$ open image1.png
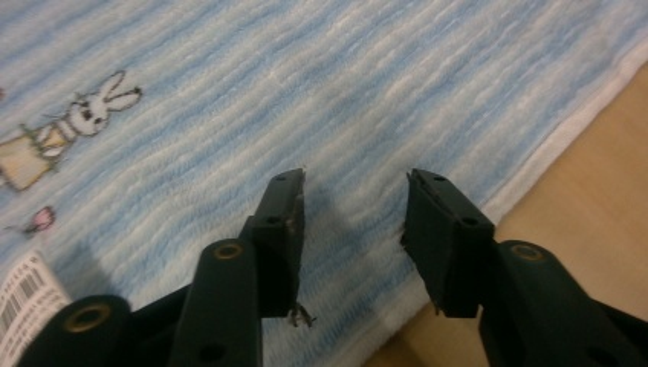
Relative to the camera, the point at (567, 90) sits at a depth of 0.128m.
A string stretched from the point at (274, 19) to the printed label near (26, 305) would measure 0.129m.
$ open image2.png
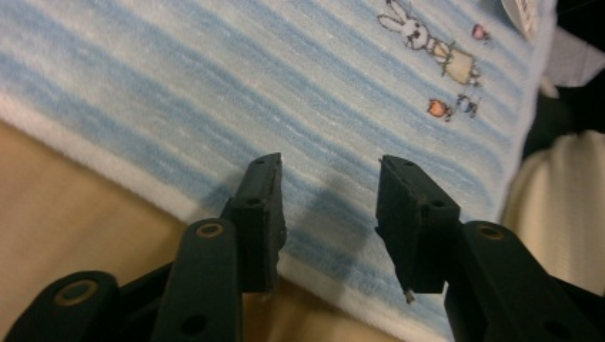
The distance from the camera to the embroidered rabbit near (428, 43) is 0.155m.
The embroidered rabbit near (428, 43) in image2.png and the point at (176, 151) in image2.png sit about 0.131m from each other.
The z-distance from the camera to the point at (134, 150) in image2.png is 0.107m.
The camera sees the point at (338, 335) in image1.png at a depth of 0.095m.
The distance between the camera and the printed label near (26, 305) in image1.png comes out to 0.087m.
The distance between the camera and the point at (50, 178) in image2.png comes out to 0.096m.
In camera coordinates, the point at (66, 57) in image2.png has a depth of 0.107m.
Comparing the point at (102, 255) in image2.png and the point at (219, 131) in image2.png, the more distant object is the point at (219, 131) in image2.png.
